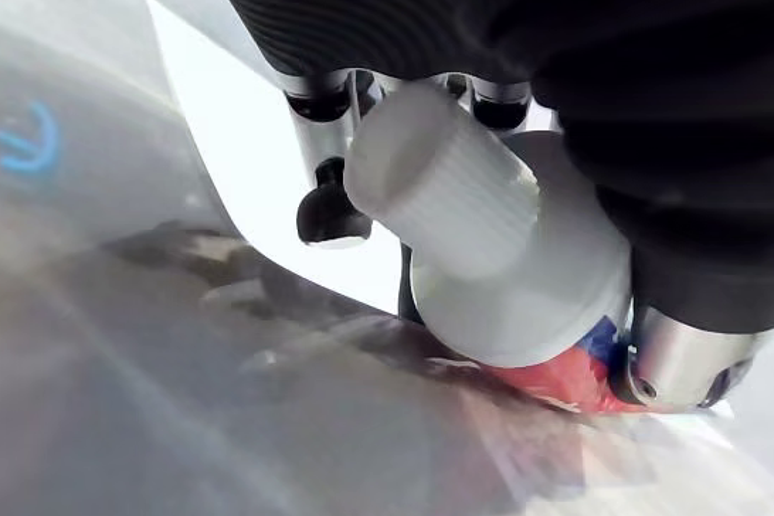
the white ribbed cap seen at 427,170 actual length = 2.5 centimetres
the white ribbed cap seen at 427,170 width estimate = 1.6 centimetres
camera-to-white ribbed cap seen at 427,170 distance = 4.7 centimetres
